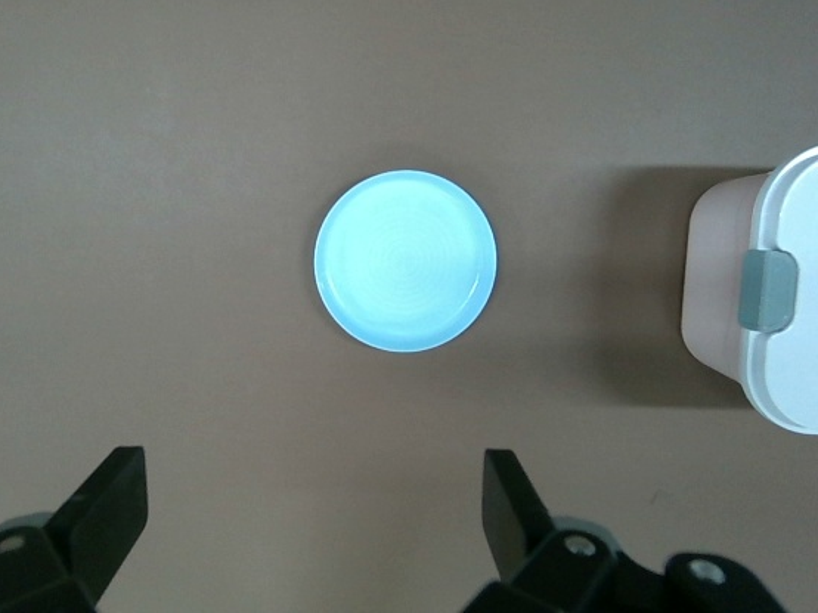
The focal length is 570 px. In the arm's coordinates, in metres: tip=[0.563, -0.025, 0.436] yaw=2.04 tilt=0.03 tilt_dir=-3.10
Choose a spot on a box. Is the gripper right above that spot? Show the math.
Box: pixel (758, 300)
Spot straight below the gripper: (335, 301)
Error right in the picture ≈ 0.339 m
Error up in the picture ≈ 0.011 m
Picture right, in the arm's axes = (cos(yaw), sin(yaw)) = (cos(2.04), sin(2.04)) = (-0.452, 0.892)
Picture up, in the arm's axes = (-sin(yaw), cos(yaw)) = (-0.892, -0.452)
Move = error right × picture right + error up × picture up = 0.339 × (-0.452, 0.892) + 0.011 × (-0.892, -0.452) = (-0.163, 0.297) m
New position = tip + move = (0.563, -0.025) + (-0.163, 0.297) = (0.400, 0.272) m
Length of the move = √((-0.163)² + 0.297²) = 0.339 m
Lined up (within 0.02 m)? 0.339 ≥ 0.02, so no
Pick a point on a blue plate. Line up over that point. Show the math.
Blue plate: pixel (406, 262)
Spot straight below the gripper: (335, 301)
Error right in the picture ≈ 0.074 m
Error up in the picture ≈ 0.038 m
Picture right, in the arm's axes = (cos(yaw), sin(yaw)) = (cos(2.04), sin(2.04)) = (-0.452, 0.892)
Picture up, in the arm's axes = (-sin(yaw), cos(yaw)) = (-0.892, -0.452)
Move = error right × picture right + error up × picture up = 0.074 × (-0.452, 0.892) + 0.038 × (-0.892, -0.452) = (-0.067, 0.049) m
New position = tip + move = (0.563, -0.025) + (-0.067, 0.049) = (0.496, 0.024) m
Length of the move = √((-0.067)² + 0.049²) = 0.083 m
Already lined up (within 0.02 m)? 0.083 ≥ 0.02, so no
